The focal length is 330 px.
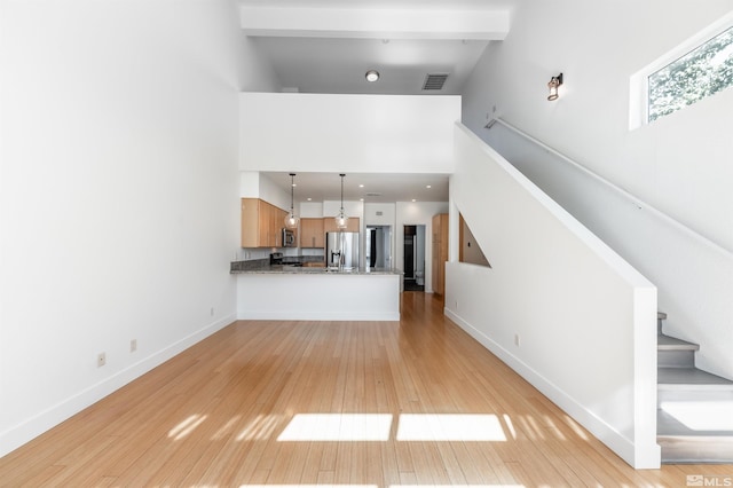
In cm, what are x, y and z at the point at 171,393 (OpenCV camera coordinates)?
(-164, 126, 281)

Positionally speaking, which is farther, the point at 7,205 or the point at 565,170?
the point at 565,170

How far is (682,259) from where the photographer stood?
2.57 m

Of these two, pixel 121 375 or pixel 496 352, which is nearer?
pixel 121 375

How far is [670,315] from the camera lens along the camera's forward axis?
2670 mm

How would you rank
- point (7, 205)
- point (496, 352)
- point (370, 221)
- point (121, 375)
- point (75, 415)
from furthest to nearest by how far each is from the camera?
point (370, 221)
point (496, 352)
point (121, 375)
point (75, 415)
point (7, 205)

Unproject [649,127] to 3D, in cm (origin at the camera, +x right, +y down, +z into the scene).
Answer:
(250, -102, 295)

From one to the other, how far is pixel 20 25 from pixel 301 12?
4.19 metres

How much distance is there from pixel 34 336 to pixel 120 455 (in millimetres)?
960

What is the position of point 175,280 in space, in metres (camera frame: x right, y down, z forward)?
(-2.13, 0.40, 3.74)

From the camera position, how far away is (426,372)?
10.9 feet

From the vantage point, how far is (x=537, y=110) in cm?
486

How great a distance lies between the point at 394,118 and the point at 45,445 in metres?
5.58

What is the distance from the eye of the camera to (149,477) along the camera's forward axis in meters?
1.81

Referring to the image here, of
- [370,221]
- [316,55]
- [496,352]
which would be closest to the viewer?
[496,352]

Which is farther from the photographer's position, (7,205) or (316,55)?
(316,55)

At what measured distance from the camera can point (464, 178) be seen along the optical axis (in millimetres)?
5160

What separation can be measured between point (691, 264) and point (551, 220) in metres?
0.99

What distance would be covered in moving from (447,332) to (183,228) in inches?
148

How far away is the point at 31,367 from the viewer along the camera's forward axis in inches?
83.8

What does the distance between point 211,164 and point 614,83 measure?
4.83 m

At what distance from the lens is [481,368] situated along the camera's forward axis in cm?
345

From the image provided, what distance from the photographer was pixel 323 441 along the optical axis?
2139 millimetres
